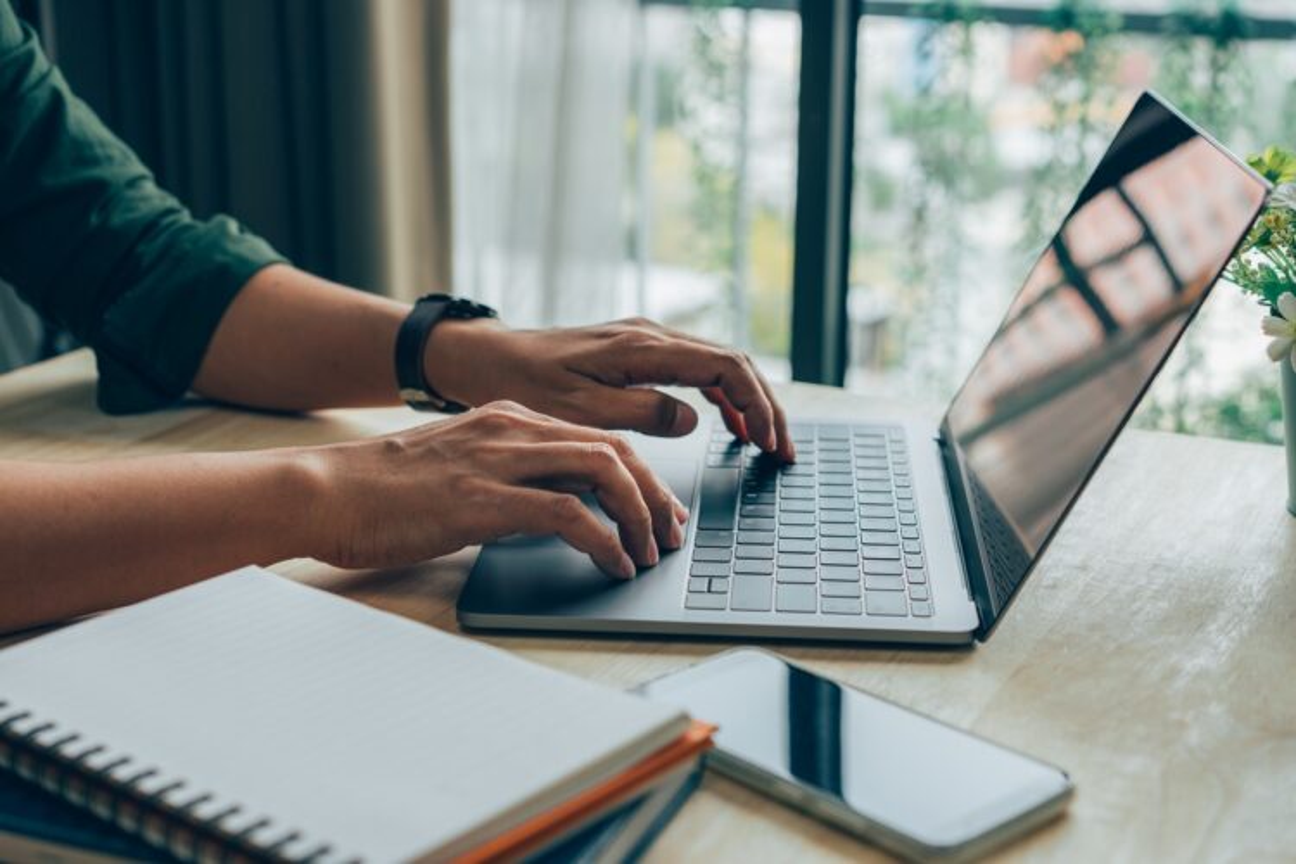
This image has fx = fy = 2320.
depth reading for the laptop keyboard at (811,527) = 96.7 cm
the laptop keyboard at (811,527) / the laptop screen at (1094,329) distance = 14.3 cm
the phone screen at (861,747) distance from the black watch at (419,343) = 40.5 cm
